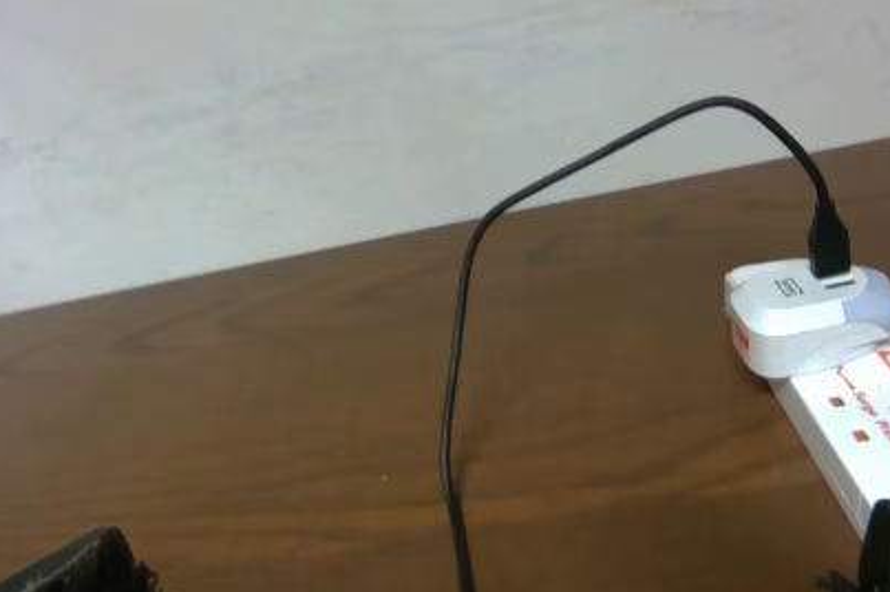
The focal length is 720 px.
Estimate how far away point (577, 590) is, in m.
0.283
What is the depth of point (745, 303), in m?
0.331
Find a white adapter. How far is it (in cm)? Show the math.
Pixel: (811, 321)
Opposite edges: (803, 261), (825, 367)
Span in pixels = √((825 − 803)² + (367 − 261)²) = 108 px
Physical span ≈ 5.1 cm
Depth = focal length × physical span ÷ span in pixels = 720 × 5.1 ÷ 108 = 34.0 cm
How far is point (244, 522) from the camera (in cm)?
36.1
